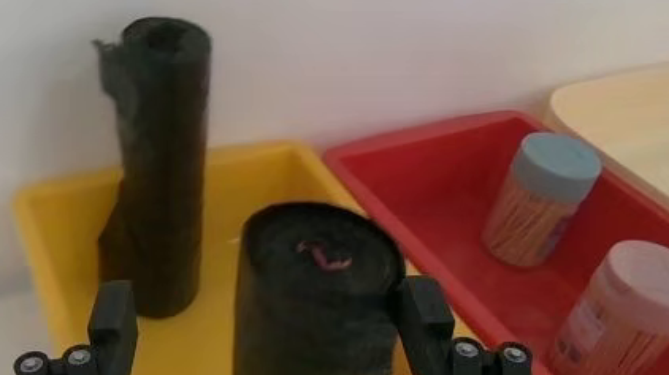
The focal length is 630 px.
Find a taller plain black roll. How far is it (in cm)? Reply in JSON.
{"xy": [157, 73], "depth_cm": 27.2}
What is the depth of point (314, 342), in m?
0.168
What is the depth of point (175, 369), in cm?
34.1
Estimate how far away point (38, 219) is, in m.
0.344
